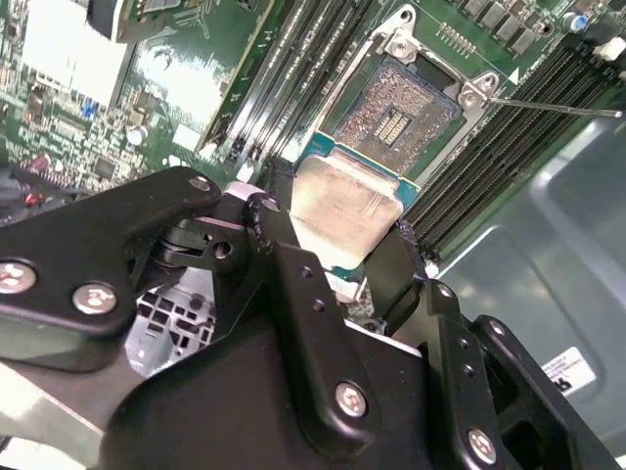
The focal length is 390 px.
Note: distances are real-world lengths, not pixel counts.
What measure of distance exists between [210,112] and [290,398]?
0.185 metres

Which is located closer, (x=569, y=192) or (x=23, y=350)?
(x=23, y=350)

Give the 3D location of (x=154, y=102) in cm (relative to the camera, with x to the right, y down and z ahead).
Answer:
(-8.6, -7.2, 21.2)

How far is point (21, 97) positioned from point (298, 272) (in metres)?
0.219

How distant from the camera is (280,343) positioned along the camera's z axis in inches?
2.91

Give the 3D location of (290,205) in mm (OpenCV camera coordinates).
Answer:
(-7, -9, 126)

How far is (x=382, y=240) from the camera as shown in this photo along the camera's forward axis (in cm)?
15.2

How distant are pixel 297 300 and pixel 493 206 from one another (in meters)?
0.206

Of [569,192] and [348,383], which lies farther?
[569,192]

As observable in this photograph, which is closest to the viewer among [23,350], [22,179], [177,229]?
[23,350]

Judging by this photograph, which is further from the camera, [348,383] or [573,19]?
[573,19]

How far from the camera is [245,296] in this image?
96 mm

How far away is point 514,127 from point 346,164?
0.129m

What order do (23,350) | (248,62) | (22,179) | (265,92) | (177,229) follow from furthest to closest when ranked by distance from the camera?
1. (22,179)
2. (265,92)
3. (248,62)
4. (177,229)
5. (23,350)

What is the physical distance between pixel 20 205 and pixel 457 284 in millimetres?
282

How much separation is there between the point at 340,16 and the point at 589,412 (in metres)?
0.203

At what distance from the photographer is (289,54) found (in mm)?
194

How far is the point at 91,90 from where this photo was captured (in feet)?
0.663

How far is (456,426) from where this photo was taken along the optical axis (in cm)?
6.8

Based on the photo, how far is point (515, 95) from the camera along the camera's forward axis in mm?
205

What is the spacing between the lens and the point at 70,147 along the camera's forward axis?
0.228 m

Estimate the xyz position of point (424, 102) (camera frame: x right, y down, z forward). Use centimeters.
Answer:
(6.0, -6.9, 20.4)

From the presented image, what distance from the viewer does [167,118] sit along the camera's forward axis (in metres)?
0.217
